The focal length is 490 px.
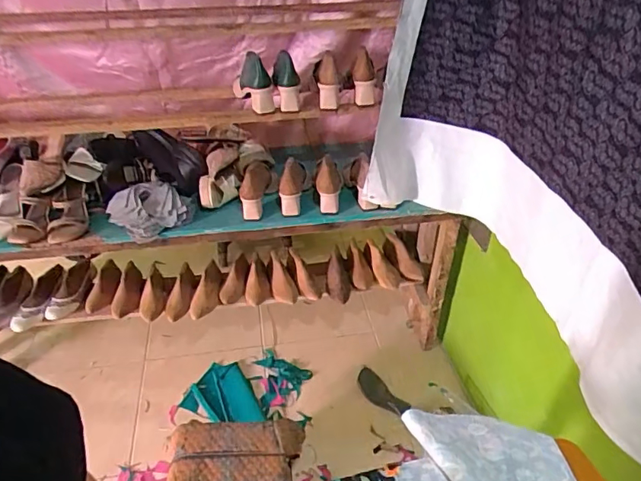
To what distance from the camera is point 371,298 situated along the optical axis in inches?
75.57

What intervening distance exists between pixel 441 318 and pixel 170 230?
95.3 centimetres

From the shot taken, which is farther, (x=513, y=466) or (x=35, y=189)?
(x=35, y=189)

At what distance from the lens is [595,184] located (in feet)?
2.894

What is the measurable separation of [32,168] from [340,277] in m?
0.970

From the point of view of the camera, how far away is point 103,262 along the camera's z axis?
1.708 metres

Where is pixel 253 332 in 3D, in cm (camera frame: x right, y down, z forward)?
(-24.9, 33.9, 182.4)

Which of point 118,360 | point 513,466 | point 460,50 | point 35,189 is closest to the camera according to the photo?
point 513,466

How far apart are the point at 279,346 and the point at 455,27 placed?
1.184m

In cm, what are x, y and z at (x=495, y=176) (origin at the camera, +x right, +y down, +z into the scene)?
(44.4, -16.3, 124.7)

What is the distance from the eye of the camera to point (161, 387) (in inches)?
66.77

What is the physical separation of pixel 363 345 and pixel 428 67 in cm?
98.3

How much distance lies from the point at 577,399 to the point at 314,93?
3.311 ft

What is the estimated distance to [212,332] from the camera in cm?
182.0

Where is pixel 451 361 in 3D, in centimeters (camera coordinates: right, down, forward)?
(44.2, 41.1, 167.0)

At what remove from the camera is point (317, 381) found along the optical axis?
5.436ft

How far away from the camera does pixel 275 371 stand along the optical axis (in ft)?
5.471

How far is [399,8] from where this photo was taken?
1.252 m

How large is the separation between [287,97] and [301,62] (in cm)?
40.2

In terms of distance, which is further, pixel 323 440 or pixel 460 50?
pixel 323 440

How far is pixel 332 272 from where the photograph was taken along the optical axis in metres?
1.709

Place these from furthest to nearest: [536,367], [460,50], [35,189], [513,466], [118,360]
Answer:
1. [118,360]
2. [536,367]
3. [35,189]
4. [460,50]
5. [513,466]
